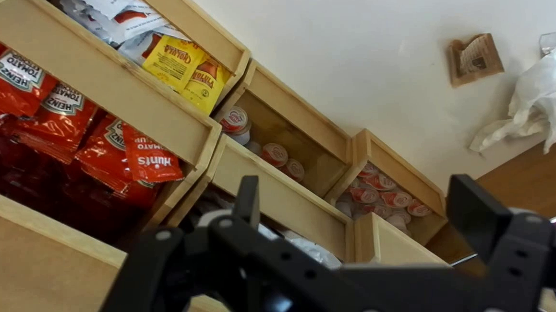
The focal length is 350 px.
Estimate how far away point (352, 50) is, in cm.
36.6
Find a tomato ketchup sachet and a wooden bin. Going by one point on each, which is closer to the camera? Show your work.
Tomato ketchup sachet: at (152, 161), depth ≈ 24.1 cm
Wooden bin: at (327, 144), depth ≈ 40.7 cm
Comparison: 24.1 < 40.7
Closer: tomato ketchup sachet
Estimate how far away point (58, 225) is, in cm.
17.6
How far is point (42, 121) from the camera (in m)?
0.226
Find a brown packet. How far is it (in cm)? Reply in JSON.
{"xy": [475, 61], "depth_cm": 35.2}
